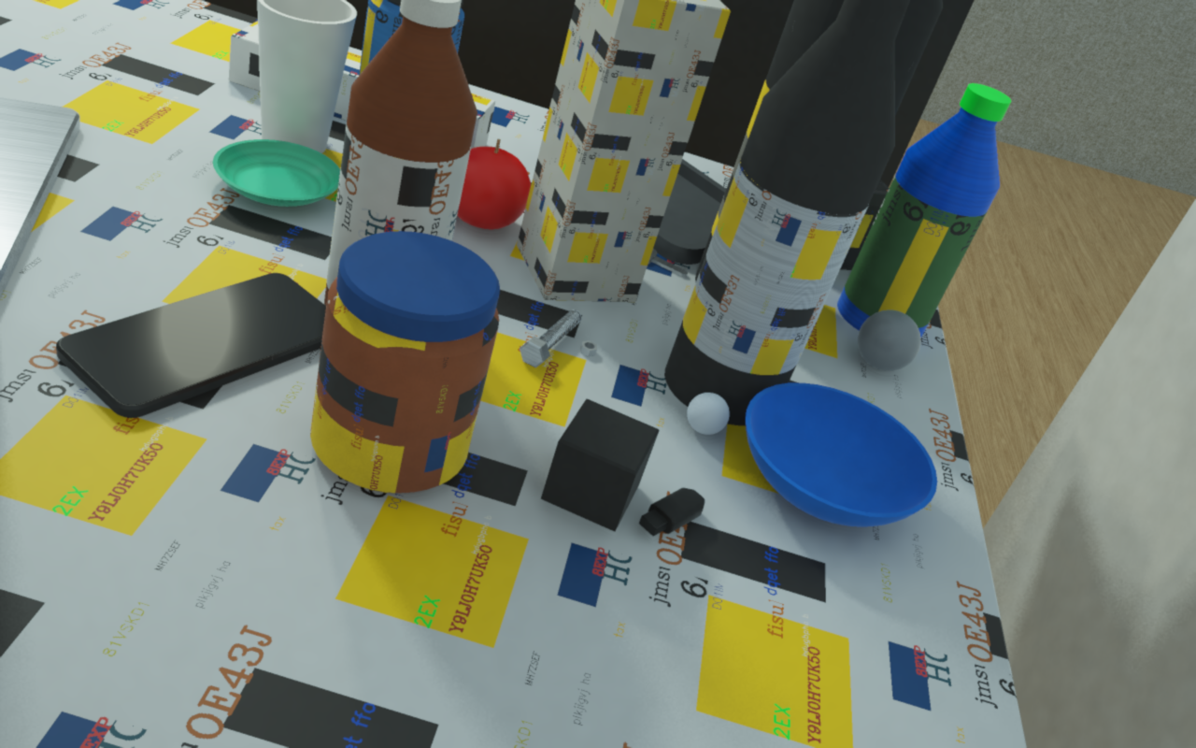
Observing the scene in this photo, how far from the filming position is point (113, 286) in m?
0.61

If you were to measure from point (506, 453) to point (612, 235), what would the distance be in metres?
0.19

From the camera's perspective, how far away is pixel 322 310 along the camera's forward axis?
631 millimetres

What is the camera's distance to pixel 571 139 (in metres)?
0.67

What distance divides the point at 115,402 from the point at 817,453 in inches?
15.42

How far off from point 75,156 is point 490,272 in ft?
1.21

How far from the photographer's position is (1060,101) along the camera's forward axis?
3.28 metres

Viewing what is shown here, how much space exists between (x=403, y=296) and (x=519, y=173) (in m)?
0.29

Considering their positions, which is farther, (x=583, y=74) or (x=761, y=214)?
(x=583, y=74)

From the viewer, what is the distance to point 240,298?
62.0 centimetres

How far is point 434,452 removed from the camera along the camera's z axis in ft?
1.71

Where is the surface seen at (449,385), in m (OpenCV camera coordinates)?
(-0.069, 0.005, 0.498)

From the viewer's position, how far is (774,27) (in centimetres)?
114.4

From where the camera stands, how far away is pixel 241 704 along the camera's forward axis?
423mm

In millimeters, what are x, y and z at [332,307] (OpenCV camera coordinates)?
(-122, -31, 493)

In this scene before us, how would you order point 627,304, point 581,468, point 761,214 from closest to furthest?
1. point 581,468
2. point 761,214
3. point 627,304

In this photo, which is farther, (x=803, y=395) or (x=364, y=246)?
(x=803, y=395)

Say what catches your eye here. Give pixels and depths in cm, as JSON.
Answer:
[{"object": "block", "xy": [599, 464], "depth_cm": 53.5}, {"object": "bowl", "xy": [838, 455], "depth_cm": 65.3}]
